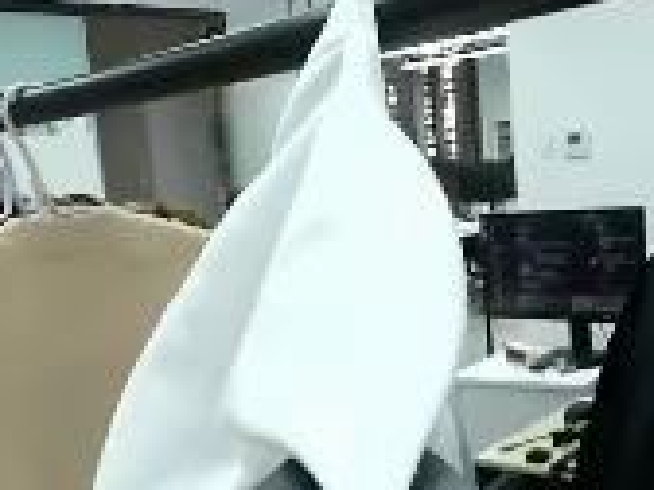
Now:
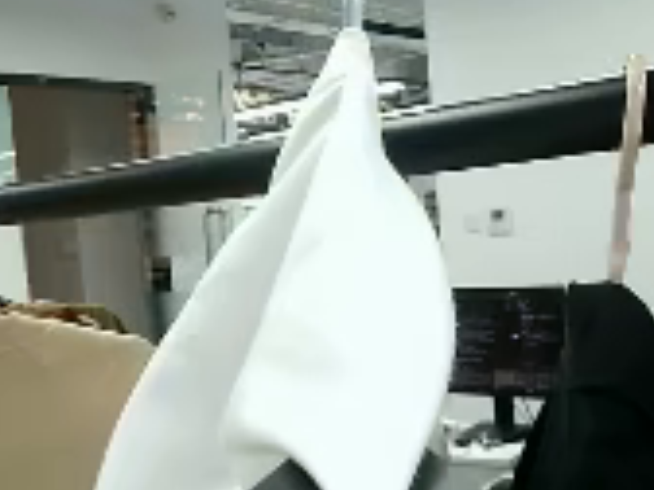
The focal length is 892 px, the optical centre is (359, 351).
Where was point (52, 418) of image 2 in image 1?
[147, 309]
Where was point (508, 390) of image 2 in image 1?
[585, 316]
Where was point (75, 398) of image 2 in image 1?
[168, 291]
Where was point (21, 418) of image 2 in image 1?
[118, 308]
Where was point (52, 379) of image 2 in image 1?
[146, 271]
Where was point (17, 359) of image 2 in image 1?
[113, 252]
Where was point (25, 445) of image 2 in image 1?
[122, 334]
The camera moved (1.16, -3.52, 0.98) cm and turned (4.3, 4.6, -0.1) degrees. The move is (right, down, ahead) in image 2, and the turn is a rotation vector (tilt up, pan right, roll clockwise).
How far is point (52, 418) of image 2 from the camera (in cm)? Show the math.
Match in image 1: (147, 309)
Lens distortion: small
Corrected for the turn = (147, 309) rotated by (-4.3, -4.6, 0.1) degrees = (70, 375)
Parallax in y = 375 - 418 = -43 px
Pixels from centre = 375 - 351 = 24 px
Depth = (focal length * move down - pixels from centre * move ahead) / parallax = (892 * (-3.52) - 24 * 0.98) / (-43) = (-3139.84 - 23.52) / (-43) = -3163.36 / (-43) = 73.6 cm
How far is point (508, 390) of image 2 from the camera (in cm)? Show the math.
Match in image 1: (585, 316)
Lens distortion: small
Corrected for the turn = (585, 316) rotated by (-4.3, -4.6, 0.1) degrees = (510, 383)
Parallax in y = 383 - 390 = -7 px, too small to triangulate
Estimated depth ≈ 363.6 cm
